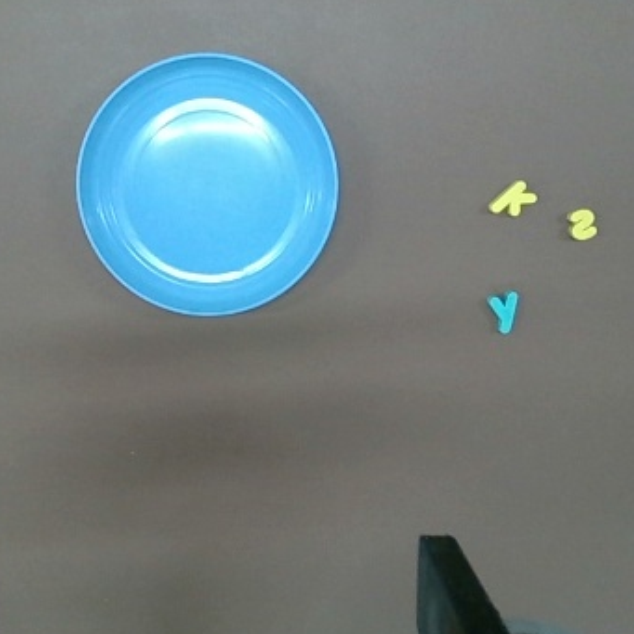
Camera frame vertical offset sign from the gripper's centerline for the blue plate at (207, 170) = up
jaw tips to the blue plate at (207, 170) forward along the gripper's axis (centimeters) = 40.8
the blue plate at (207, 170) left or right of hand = left
